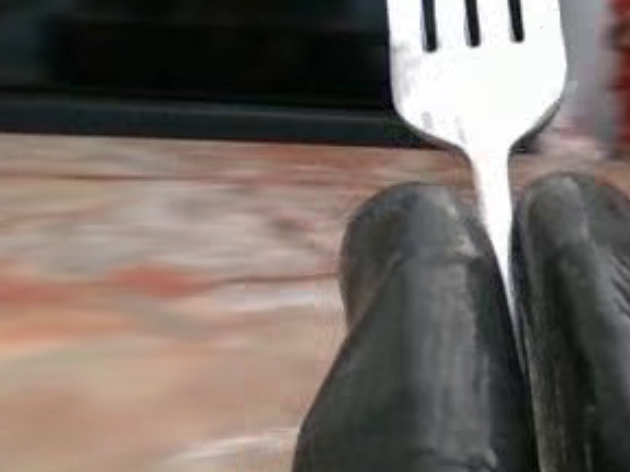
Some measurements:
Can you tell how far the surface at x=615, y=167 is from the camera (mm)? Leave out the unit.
873
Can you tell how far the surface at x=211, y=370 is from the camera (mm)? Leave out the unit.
449
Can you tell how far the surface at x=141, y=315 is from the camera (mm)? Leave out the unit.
509
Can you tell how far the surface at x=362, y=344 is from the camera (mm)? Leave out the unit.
70
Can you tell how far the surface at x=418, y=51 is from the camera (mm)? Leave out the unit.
118
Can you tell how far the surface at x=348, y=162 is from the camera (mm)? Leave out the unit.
864
